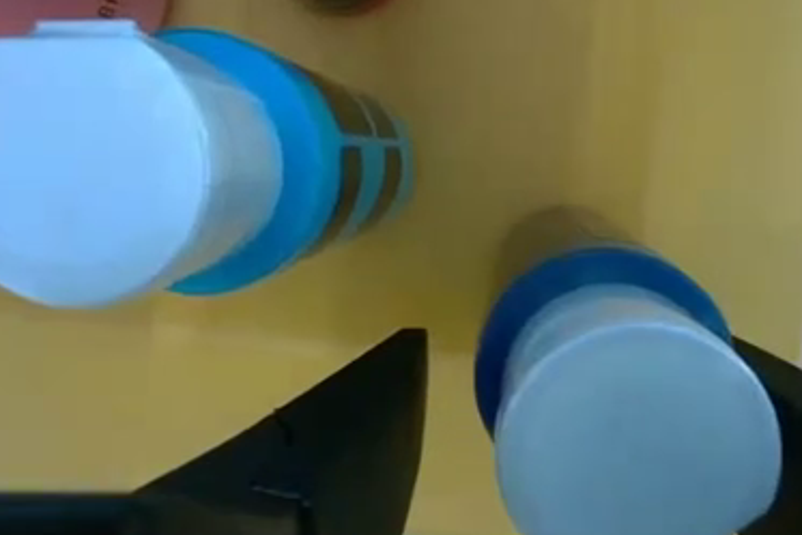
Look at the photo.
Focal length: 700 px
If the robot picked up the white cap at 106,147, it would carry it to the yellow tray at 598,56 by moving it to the right in the frame.
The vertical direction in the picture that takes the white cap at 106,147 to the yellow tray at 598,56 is up.
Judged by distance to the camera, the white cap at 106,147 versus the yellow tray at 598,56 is closer.
